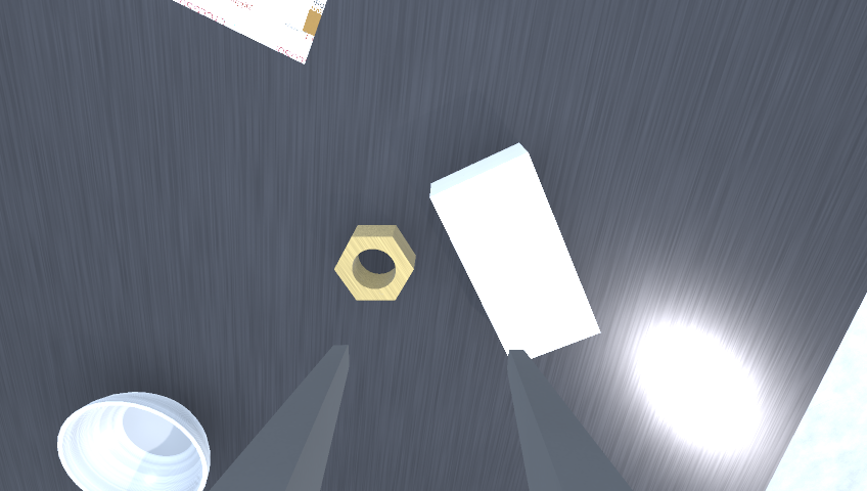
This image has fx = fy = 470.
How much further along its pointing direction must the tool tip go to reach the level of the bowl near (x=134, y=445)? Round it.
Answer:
14 cm.
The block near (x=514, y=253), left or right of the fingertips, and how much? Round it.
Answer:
4 cm right.
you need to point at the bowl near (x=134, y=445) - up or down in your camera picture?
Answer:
Down.
